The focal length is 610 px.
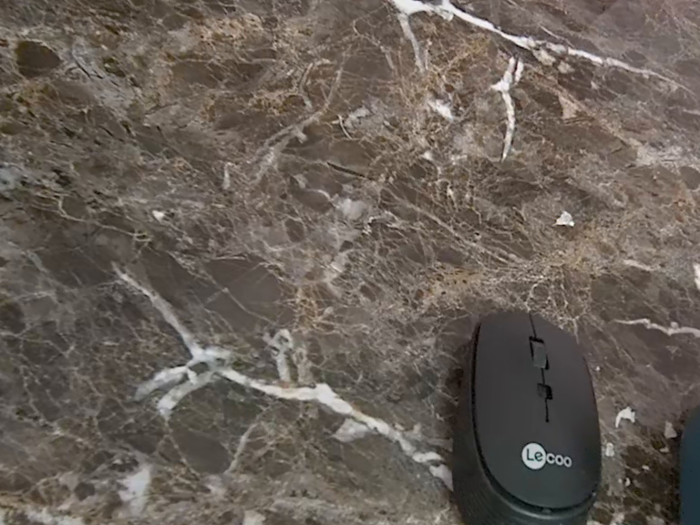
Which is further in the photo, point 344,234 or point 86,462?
point 344,234

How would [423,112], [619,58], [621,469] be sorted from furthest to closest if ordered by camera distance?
[619,58], [423,112], [621,469]

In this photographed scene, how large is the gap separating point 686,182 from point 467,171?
0.461 feet

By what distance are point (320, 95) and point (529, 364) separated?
0.523 feet

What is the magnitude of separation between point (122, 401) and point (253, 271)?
6.7 cm

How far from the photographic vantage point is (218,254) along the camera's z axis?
26.6 cm

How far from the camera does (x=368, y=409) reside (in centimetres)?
24.3

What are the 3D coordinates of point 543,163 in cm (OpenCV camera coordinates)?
(10.3, -4.9, 32.3)

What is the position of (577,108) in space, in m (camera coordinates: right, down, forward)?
(0.131, -0.083, 0.349)

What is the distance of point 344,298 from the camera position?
0.871ft

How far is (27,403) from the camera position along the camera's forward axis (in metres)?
0.23

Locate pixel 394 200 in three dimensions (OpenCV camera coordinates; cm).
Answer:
(2.2, -2.6, 29.4)

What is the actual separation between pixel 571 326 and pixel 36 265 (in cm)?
21.6

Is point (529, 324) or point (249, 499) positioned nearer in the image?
point (249, 499)

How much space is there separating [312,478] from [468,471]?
0.06m

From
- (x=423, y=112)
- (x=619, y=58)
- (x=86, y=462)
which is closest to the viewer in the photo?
(x=86, y=462)

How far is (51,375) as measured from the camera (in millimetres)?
233

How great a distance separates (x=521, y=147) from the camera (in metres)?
0.33

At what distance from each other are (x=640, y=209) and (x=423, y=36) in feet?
0.48

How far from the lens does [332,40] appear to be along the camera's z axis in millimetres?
336

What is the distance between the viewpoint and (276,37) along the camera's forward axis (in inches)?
12.94

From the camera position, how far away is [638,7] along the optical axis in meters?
0.41

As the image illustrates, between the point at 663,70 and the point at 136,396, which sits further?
the point at 663,70
